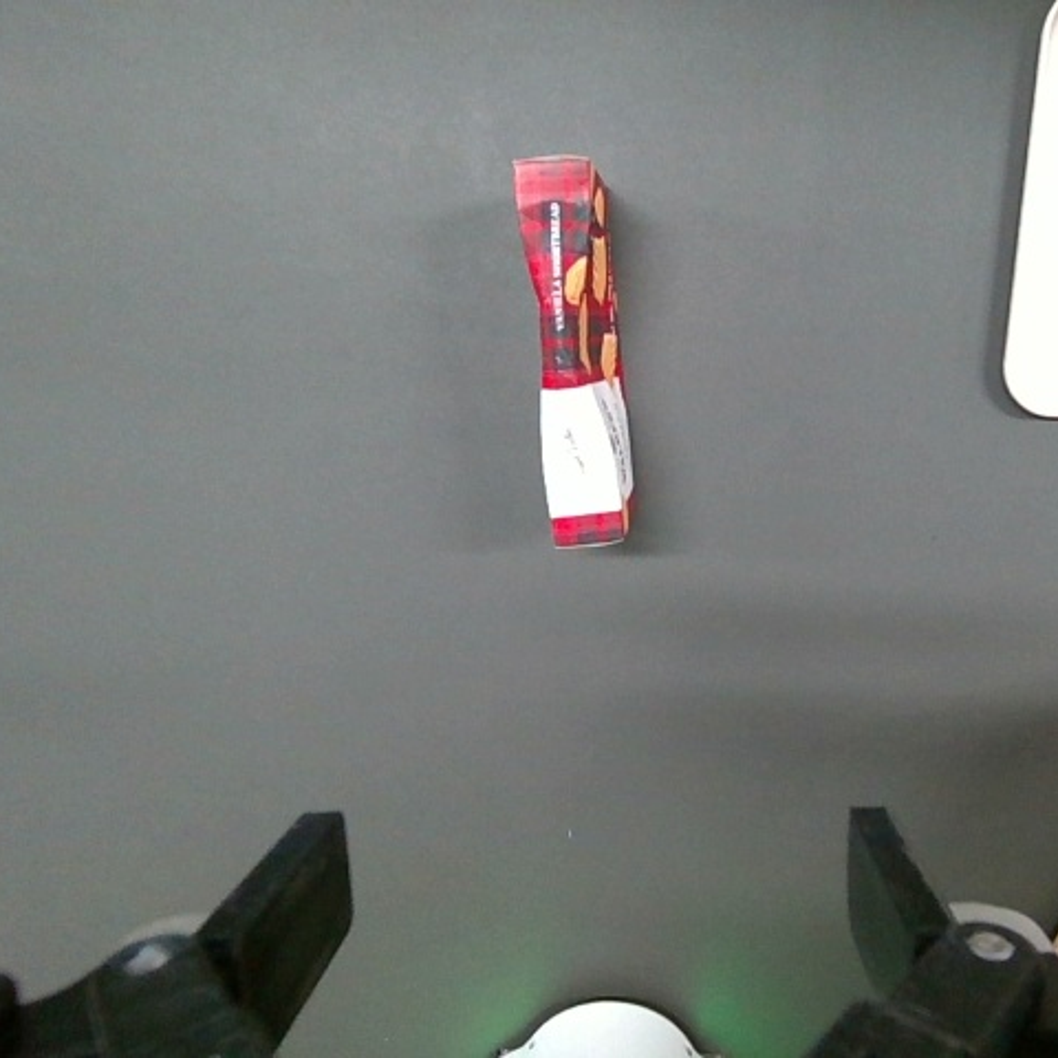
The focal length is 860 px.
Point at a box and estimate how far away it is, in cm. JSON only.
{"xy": [563, 199], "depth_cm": 44.4}
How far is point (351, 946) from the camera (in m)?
0.664
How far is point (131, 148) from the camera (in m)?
0.530
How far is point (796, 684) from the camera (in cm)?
61.6
